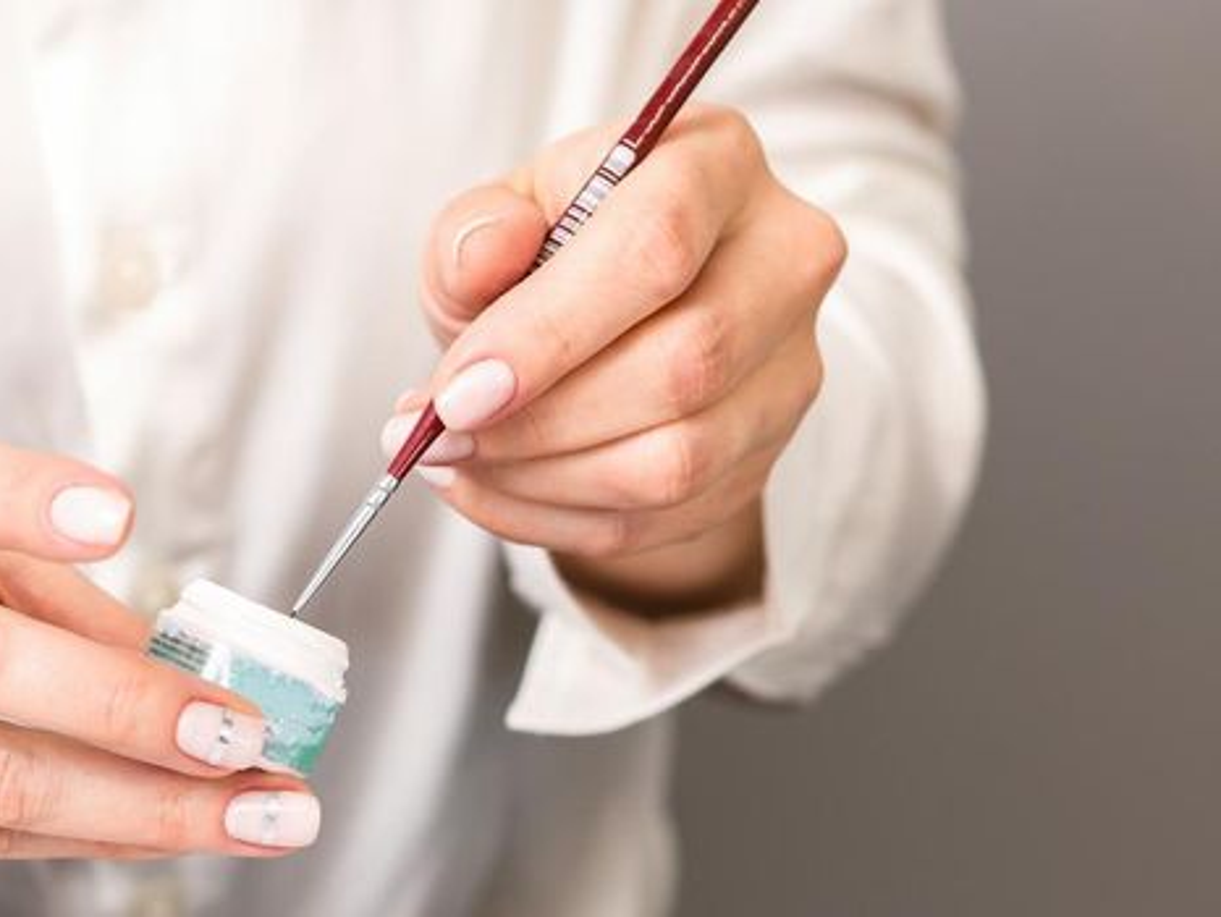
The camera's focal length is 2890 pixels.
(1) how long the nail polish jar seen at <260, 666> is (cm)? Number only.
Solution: 4.0
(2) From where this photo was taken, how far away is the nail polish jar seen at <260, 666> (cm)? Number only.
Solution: 57.0
